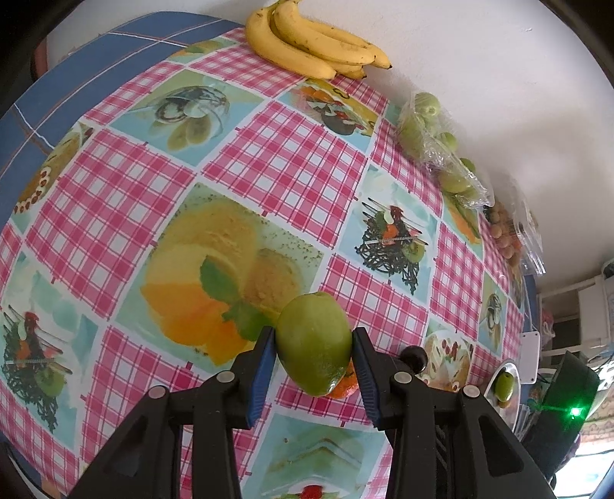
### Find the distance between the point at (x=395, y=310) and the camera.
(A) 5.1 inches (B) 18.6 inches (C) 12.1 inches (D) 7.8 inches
D

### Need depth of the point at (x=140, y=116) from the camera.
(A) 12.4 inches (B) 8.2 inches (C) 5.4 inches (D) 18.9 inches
C

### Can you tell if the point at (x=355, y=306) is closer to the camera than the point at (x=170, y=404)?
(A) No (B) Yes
A

